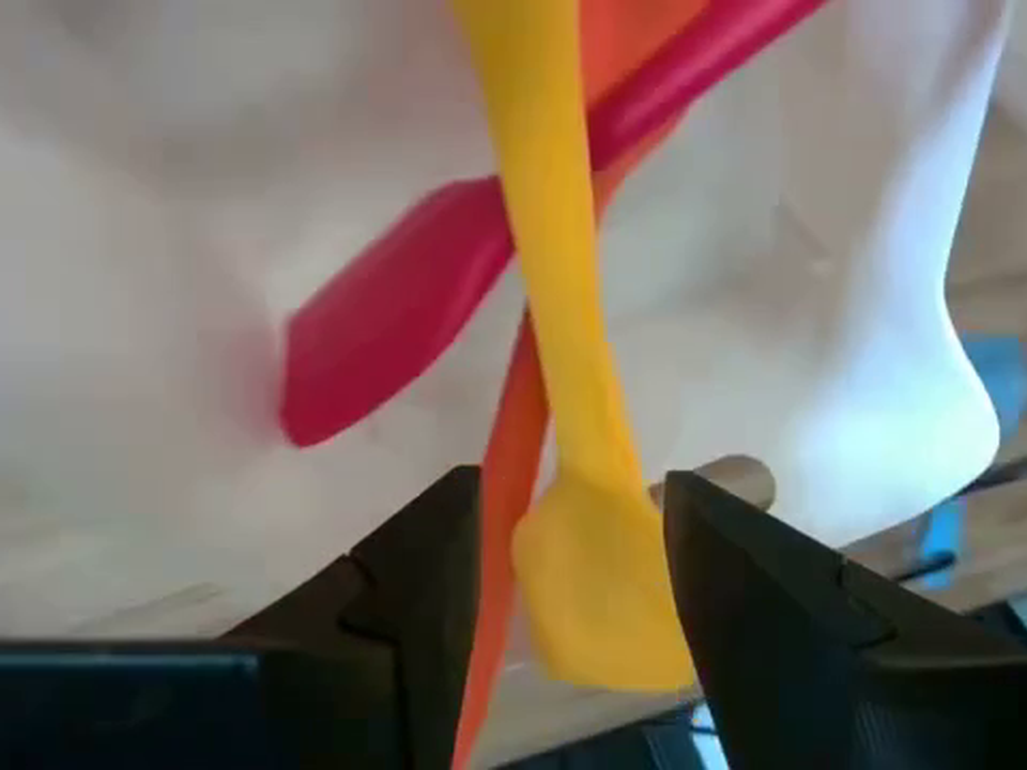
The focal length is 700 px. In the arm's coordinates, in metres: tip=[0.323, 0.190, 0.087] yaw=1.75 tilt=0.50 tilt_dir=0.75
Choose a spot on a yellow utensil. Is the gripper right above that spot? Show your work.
Yellow utensil: pixel (568, 428)
Going straight down, the gripper lands at: (536, 428)
Gap right in the image ≈ 0.005 m
Gap up in the image ≈ 0.003 m
Image right, in the arm's axes = (cos(yaw), sin(yaw)) = (cos(1.75), sin(1.75)) = (-0.178, 0.984)
Image up, in the arm's axes = (-sin(yaw), cos(yaw)) = (-0.984, -0.178)
Move = gap right × image right + gap up × image up = 0.005 × (-0.178, 0.984) + 0.003 × (-0.984, -0.178) = (-0.004, 0.004) m
Target = tip + move = (0.323, 0.190) + (-0.004, 0.004) = (0.319, 0.194) m
Distance to move = √((-0.004)² + 0.004²) = 0.006 m
Lined up (within 0.02 m)? 0.006 < 0.02, so yes
